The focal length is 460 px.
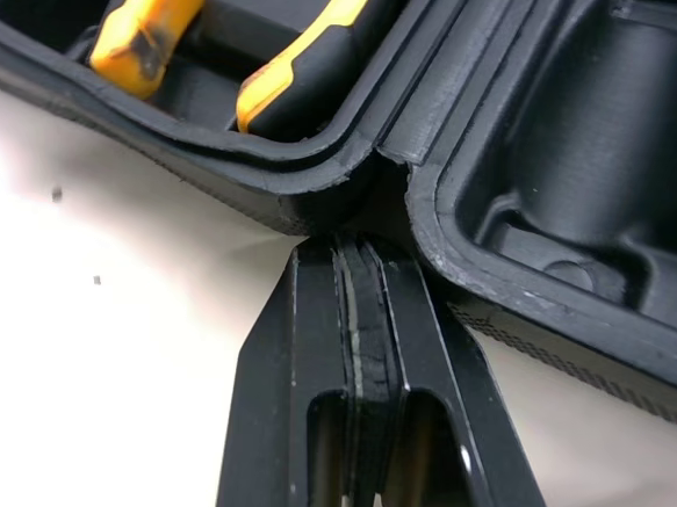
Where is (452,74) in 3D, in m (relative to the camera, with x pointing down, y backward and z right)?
(-0.032, -0.081, 0.020)

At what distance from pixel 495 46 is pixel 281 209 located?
1.97 inches

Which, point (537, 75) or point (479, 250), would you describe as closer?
point (479, 250)

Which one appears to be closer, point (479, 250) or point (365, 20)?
point (479, 250)

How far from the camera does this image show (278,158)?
7.3 cm

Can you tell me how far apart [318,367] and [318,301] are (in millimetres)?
11

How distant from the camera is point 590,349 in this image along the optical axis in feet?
0.199

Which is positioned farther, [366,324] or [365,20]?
[365,20]

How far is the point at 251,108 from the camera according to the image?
84mm

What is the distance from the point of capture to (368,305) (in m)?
0.065

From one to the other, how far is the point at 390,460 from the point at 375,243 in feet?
0.104

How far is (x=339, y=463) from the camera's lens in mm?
62

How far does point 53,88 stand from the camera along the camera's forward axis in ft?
0.278

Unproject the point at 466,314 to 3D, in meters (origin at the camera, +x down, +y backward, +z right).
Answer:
(0.010, -0.073, 0.020)

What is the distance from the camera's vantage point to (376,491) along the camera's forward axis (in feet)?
0.216

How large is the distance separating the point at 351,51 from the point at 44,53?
5.9 centimetres

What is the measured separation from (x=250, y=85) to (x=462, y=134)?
0.041m

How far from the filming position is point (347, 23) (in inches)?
3.47

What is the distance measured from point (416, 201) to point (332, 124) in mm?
19

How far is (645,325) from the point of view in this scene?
61 mm

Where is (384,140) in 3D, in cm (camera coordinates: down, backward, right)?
(-1.9, -7.7, 0.8)
